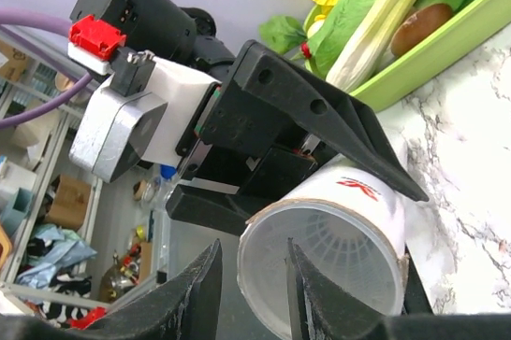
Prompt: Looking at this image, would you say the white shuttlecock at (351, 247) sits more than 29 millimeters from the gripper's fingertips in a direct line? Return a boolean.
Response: true

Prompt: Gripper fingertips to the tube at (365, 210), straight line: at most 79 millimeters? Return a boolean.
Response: true

